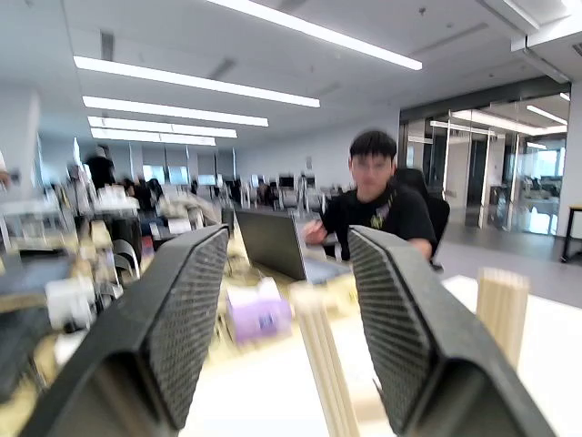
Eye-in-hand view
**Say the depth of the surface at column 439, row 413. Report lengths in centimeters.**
5.4

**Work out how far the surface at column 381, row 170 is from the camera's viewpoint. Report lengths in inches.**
41.2

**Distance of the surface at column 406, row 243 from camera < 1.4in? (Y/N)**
N

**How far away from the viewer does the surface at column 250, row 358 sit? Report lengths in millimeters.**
514

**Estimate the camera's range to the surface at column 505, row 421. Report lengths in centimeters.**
4.3

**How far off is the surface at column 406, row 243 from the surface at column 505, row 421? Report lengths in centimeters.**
4.3

